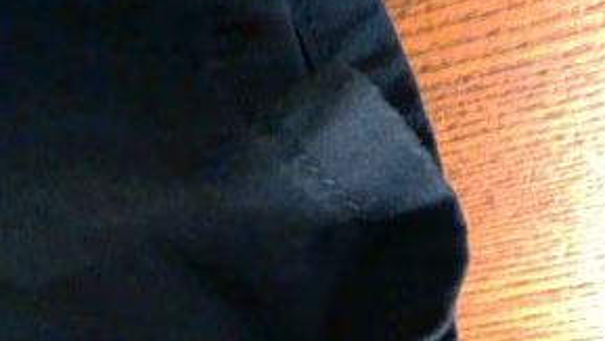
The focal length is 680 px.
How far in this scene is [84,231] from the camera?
12.7 cm

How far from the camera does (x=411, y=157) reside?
116 mm

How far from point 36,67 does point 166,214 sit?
1.33 inches

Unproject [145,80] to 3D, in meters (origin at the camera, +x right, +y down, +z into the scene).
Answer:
(-0.027, -0.015, 0.119)

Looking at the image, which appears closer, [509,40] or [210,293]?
[509,40]

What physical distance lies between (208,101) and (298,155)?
0.059ft

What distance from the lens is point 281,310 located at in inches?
5.10

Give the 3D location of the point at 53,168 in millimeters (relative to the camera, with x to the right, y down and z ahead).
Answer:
(-46, 0, 124)

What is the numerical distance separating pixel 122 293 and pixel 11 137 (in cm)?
3.6

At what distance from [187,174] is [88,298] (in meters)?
0.04

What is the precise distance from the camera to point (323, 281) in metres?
0.13

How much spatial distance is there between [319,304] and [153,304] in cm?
3.3

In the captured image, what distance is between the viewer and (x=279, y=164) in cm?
12.0

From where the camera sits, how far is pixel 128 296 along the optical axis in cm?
13.2

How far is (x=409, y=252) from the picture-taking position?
0.401 ft

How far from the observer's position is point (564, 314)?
126 millimetres

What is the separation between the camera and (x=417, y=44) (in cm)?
11.0

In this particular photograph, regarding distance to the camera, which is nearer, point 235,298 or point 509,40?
point 509,40

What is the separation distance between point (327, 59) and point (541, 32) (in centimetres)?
3.3

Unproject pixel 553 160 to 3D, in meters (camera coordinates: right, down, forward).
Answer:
(0.042, -0.001, 0.115)
